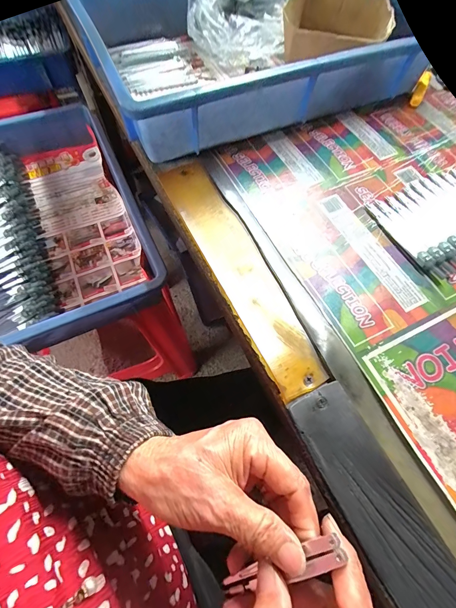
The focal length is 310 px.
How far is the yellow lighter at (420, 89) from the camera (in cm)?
44.1
